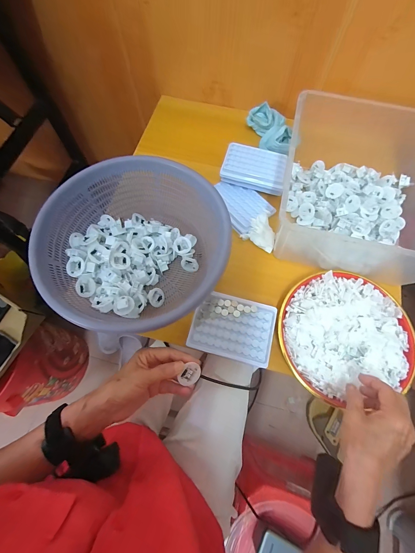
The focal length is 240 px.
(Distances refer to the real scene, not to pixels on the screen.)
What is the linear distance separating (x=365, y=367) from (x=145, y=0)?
2.528ft

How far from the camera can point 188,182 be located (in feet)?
1.351

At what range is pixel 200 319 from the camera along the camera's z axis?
392 mm

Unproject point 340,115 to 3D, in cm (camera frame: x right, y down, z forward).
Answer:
(27.8, -33.7, 50.7)

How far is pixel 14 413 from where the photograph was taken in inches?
24.91

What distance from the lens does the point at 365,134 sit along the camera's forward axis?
0.515 meters

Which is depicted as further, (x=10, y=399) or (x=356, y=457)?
(x=10, y=399)

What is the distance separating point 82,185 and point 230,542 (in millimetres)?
741

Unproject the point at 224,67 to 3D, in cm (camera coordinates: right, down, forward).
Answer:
(3.9, -47.3, 55.0)

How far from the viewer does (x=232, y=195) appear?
49.0 centimetres

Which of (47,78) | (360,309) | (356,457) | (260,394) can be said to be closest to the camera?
(356,457)

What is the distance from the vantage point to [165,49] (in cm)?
54.0

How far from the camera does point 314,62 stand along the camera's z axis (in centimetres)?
49.2

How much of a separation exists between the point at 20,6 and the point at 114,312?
711 mm

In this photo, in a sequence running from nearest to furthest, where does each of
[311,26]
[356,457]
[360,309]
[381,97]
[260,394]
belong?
[356,457]
[360,309]
[311,26]
[381,97]
[260,394]

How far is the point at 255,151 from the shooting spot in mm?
514

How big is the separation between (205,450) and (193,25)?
79.6 cm

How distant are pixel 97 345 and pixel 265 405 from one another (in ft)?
2.011

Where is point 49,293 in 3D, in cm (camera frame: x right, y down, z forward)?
(-21.1, 2.2, 32.5)

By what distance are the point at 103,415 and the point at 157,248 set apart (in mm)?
269

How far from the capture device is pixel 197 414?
42.5 centimetres

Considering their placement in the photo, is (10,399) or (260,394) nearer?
(10,399)

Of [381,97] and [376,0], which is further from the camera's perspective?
[381,97]
